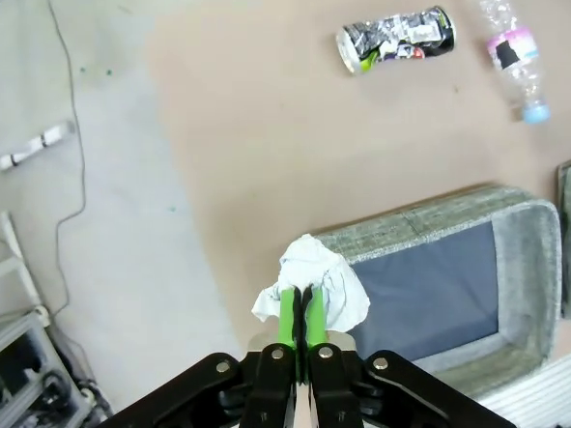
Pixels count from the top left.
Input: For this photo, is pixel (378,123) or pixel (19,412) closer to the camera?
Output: Pixel (378,123).
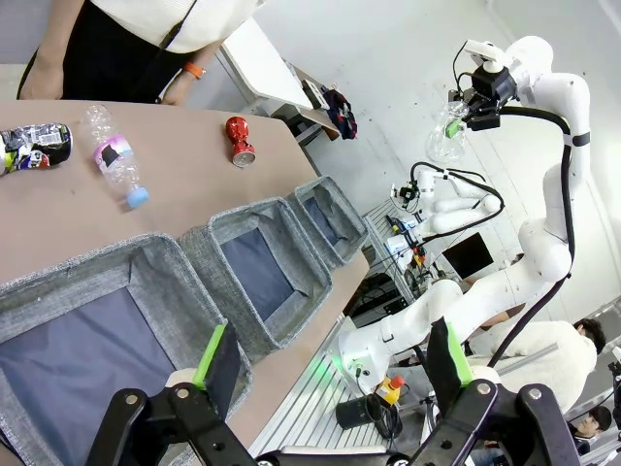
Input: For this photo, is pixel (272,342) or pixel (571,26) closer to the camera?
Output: Pixel (272,342).
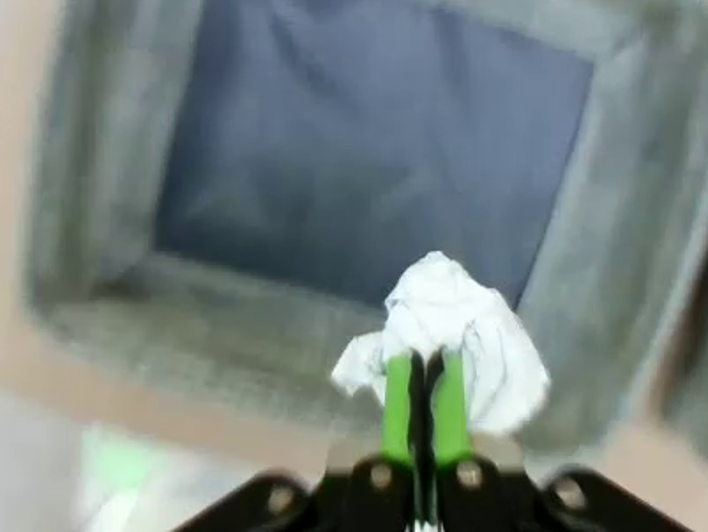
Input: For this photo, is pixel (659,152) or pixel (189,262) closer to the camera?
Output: Pixel (659,152).
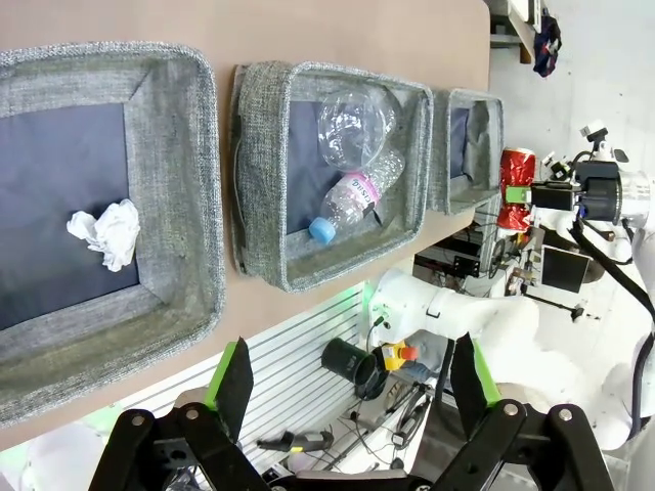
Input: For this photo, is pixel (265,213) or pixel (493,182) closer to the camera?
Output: Pixel (265,213).
